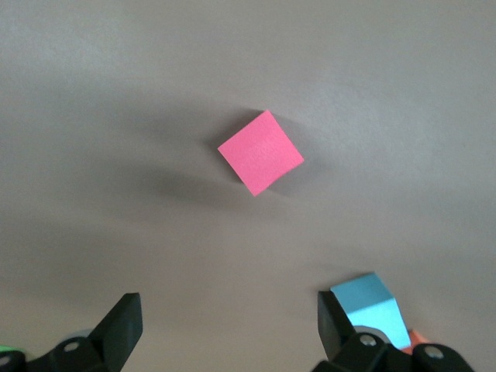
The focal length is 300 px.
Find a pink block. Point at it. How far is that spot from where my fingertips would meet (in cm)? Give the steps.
Where the fingertips would meet: at (229, 296), depth ≈ 16.4 cm
Pink block: at (260, 153), depth ≈ 28.4 cm
Forward = object depth - fingertip depth = 28.4 - 16.4 = 12.0 cm
Right of the fingertips ≈ 2.1 cm
Down from the fingertips ≈ -9.2 cm
Total distance = √(forward² + right² + down²) = √(12.0² + 2.1² + (-9.2)²) = 15.3 cm
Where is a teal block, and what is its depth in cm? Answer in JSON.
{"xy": [369, 305], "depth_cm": 31.9}
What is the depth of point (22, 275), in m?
0.390
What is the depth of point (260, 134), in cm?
28.0
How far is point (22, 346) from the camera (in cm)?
41.3
